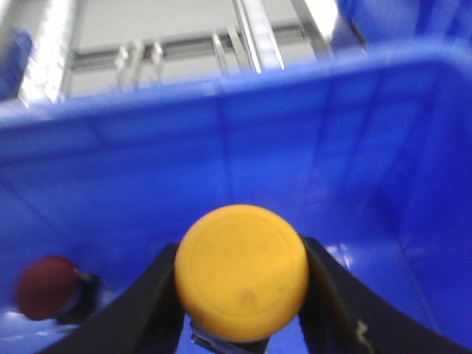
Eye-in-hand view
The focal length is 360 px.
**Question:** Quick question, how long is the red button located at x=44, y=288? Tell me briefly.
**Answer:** Roughly 55 mm at its longest.

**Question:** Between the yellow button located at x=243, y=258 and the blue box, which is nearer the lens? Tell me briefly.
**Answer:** The yellow button is nearer.

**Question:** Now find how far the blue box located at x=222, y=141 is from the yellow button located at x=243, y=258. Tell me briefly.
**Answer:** Somewhere around 135 mm.

